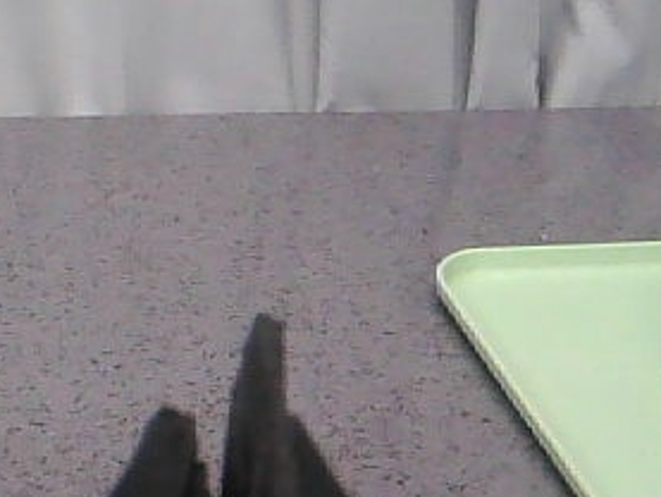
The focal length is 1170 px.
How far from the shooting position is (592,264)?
1.997 ft

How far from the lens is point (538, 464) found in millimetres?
458

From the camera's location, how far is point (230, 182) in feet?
2.249

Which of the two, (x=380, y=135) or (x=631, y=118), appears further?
(x=631, y=118)

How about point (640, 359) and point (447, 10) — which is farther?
point (447, 10)

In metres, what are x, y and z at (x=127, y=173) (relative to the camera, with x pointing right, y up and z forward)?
(-0.121, 0.045, 0.689)

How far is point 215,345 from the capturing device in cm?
51.6

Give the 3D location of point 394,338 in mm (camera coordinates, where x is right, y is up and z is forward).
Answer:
(29, -41, 535)

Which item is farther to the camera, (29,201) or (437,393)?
(29,201)

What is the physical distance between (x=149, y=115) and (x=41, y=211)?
6.65 inches

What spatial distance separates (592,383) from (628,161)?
29.2 centimetres

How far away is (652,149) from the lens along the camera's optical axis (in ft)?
2.591

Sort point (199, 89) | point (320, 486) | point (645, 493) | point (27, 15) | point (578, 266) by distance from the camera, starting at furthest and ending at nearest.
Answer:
point (199, 89) > point (27, 15) > point (578, 266) > point (645, 493) > point (320, 486)

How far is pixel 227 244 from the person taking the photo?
61.0 cm

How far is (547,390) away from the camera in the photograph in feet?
1.638

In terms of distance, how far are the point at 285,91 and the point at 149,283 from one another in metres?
0.278

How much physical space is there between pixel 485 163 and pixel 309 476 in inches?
25.82

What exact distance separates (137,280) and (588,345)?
213mm

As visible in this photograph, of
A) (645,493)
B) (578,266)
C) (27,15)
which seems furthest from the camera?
(27,15)

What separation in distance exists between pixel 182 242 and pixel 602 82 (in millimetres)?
385

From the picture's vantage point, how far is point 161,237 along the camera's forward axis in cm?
61.2

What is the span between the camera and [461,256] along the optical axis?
0.585 meters

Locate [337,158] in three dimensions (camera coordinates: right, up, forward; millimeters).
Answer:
(4, 56, 734)
